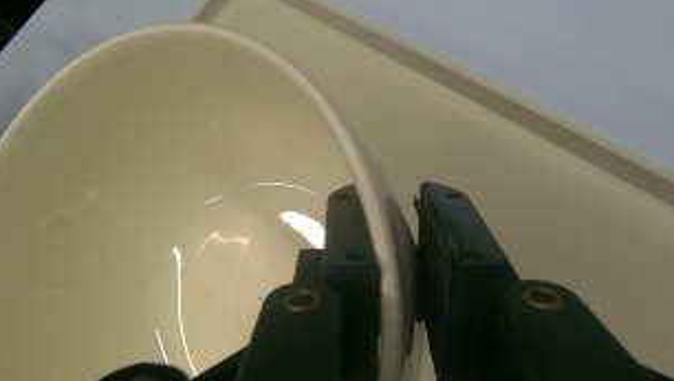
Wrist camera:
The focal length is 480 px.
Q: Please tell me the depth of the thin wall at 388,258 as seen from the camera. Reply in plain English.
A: 7.3 centimetres or so.
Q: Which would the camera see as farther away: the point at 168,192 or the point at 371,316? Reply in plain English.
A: I think the point at 168,192.
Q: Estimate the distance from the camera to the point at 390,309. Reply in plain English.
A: It's roughly 7.2 centimetres from the lens.
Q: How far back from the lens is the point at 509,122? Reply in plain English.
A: Approximately 24.0 centimetres.
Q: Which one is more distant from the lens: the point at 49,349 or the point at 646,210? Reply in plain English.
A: The point at 646,210 is the farther one.
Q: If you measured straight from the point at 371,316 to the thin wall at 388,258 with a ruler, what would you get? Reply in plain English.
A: Roughly 0.9 centimetres in a straight line.
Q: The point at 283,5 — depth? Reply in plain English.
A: It's 32.4 centimetres away.
